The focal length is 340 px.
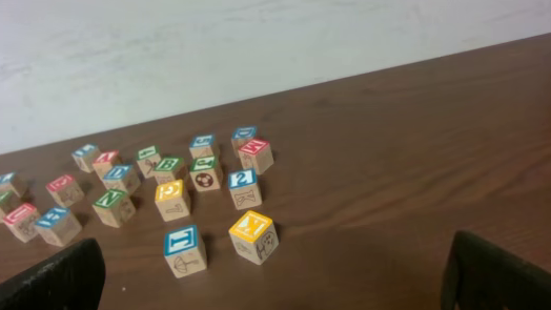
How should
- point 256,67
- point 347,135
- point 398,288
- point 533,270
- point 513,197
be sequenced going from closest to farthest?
point 533,270 → point 398,288 → point 513,197 → point 347,135 → point 256,67

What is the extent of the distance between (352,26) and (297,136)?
0.238 meters

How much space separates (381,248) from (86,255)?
0.840ft

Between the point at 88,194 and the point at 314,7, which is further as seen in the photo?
the point at 314,7

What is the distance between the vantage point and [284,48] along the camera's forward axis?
57.8 cm

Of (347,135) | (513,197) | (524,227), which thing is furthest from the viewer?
(347,135)

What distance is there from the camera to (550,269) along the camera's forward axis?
0.823ft

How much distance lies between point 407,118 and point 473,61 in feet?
0.710

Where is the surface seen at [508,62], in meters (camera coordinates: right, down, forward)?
(0.368, -0.147, 0.538)

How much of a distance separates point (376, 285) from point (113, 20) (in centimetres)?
53.1

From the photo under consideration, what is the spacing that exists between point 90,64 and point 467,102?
1.922 feet

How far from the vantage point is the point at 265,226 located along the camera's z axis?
0.299 m

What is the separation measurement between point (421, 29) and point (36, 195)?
66.8 cm

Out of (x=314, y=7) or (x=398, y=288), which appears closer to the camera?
(x=398, y=288)

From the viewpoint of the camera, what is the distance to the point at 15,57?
0.545m

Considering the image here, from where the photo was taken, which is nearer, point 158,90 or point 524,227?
point 524,227

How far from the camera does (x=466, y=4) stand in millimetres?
579

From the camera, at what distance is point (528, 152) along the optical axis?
35.8 centimetres

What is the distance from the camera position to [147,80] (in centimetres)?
58.4

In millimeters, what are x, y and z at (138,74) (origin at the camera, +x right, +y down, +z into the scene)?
(-237, -139, 577)

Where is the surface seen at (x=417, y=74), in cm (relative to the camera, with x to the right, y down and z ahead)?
(23.8, -13.6, 57.0)

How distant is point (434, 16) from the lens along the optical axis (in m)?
0.582

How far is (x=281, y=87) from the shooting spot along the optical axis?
24.18 inches
